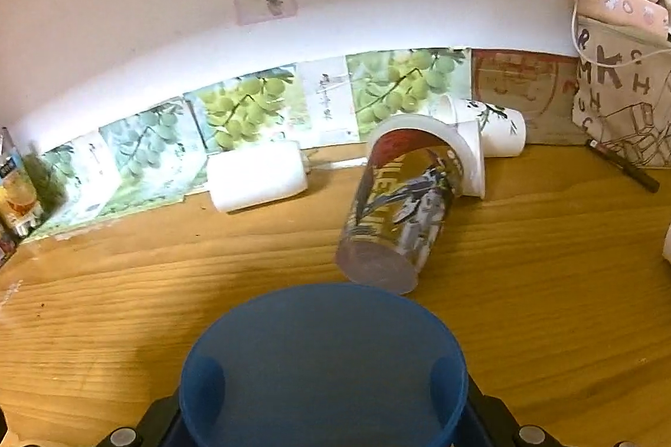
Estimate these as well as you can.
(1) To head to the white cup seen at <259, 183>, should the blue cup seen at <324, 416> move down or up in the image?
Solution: up
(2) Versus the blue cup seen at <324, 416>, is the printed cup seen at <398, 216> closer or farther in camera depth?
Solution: farther
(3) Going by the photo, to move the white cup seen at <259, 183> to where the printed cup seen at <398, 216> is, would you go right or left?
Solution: right
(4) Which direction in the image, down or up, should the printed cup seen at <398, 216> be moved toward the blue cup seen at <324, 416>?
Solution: down
